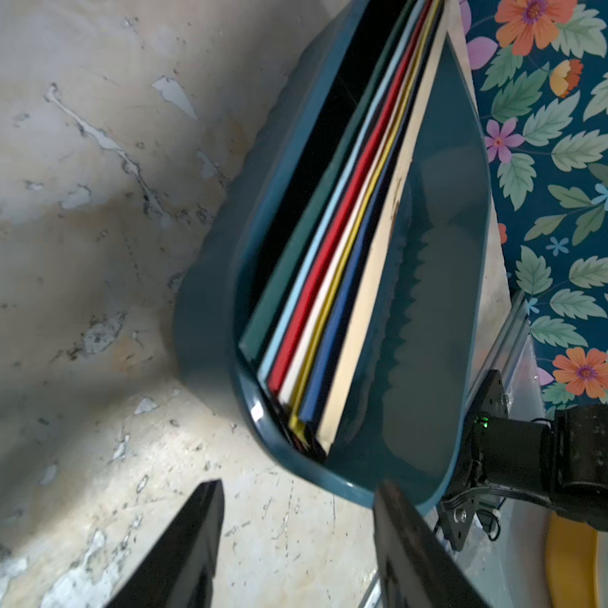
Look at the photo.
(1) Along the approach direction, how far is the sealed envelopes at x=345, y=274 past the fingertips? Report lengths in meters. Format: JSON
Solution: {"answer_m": 0.043}
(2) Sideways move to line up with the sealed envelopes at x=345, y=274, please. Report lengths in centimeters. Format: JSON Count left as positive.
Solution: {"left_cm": -1.4}
